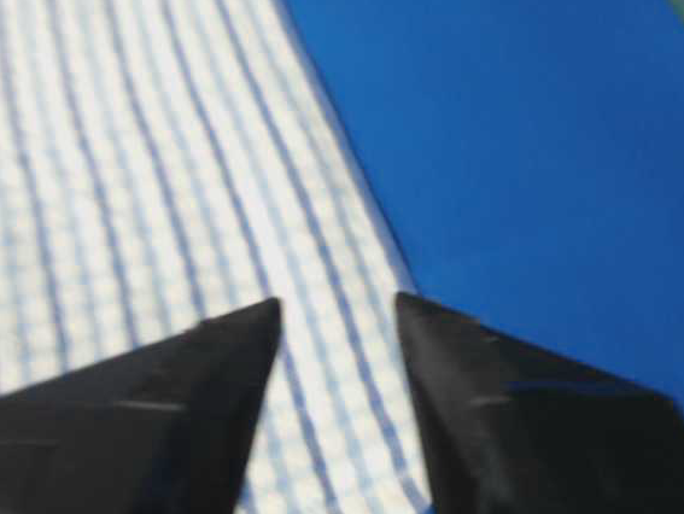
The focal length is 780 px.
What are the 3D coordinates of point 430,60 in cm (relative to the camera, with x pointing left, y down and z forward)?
(-4.1, -9.2, 37.2)

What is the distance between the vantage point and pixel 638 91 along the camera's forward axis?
1.203ft

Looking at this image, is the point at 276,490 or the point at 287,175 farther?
the point at 287,175

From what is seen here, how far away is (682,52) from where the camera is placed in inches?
15.01

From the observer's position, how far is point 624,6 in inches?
15.63

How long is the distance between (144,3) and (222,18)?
40mm

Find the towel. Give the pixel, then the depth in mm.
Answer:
(140, 157), 335 mm

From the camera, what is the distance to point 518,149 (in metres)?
0.345

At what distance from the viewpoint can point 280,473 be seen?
0.879 ft

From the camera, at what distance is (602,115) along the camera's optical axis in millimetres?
358

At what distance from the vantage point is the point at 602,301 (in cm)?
30.7

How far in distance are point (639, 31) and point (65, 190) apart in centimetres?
28.0

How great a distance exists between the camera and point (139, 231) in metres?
0.315

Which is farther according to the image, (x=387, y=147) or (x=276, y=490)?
(x=387, y=147)

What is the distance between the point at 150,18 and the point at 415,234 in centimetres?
17.1

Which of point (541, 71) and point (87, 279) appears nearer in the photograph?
point (87, 279)

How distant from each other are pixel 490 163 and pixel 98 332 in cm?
17.7

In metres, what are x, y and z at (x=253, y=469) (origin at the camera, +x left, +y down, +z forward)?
(0.030, 0.073, 0.268)
